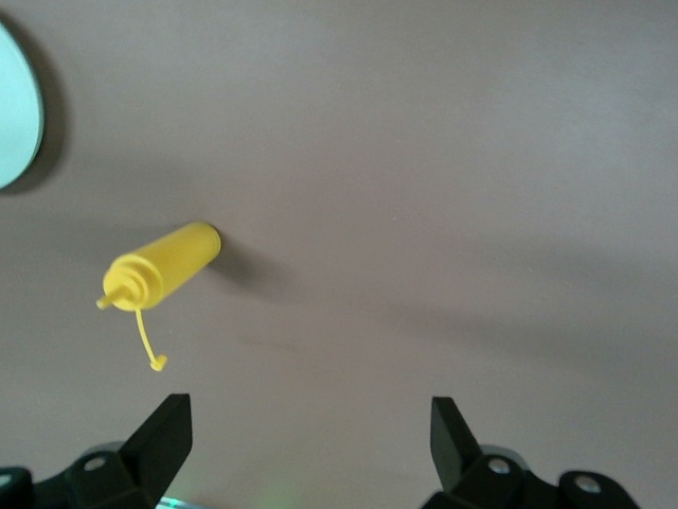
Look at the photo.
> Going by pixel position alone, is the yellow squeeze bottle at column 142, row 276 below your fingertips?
No
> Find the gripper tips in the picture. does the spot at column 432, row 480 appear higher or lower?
Lower
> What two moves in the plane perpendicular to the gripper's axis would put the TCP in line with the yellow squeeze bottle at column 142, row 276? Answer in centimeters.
Left 14.7 centimeters / up 2.4 centimeters
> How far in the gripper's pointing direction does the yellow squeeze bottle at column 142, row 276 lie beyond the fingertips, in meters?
0.169 meters
